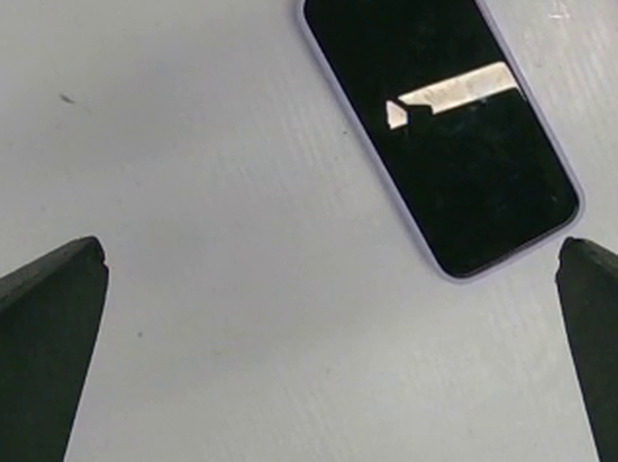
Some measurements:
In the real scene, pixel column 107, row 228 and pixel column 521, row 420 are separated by 21.2 cm, point to point.
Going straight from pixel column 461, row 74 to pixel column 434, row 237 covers 7.3 cm.
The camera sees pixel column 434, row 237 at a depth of 34.1 cm.
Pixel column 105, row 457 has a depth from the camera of 37.2 cm.
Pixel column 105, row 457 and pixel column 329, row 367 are 11.4 cm apart.
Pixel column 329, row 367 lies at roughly 36.0 cm from the camera.
